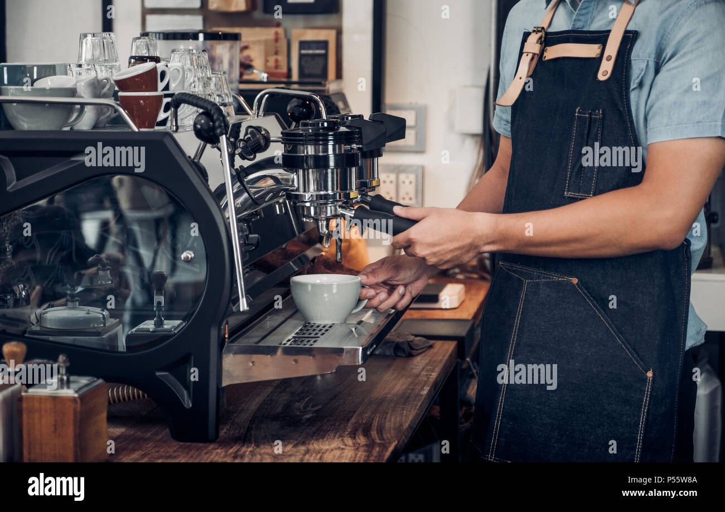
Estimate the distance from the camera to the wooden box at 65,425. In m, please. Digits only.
1.52

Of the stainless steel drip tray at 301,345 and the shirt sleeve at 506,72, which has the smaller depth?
stainless steel drip tray

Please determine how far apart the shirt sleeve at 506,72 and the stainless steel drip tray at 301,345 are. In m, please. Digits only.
0.59

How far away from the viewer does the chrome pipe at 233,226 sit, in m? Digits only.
1.58

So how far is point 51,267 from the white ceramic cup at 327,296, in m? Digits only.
0.37

